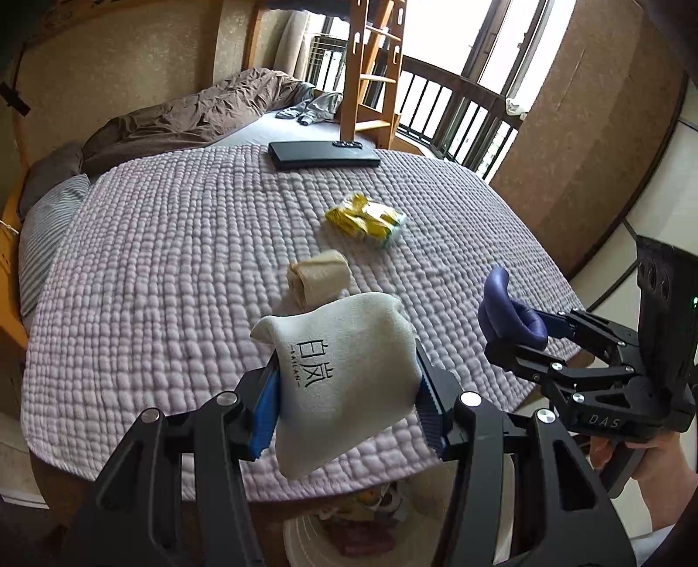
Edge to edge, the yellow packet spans 2.7 inches.
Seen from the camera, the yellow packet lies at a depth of 10.4 inches.
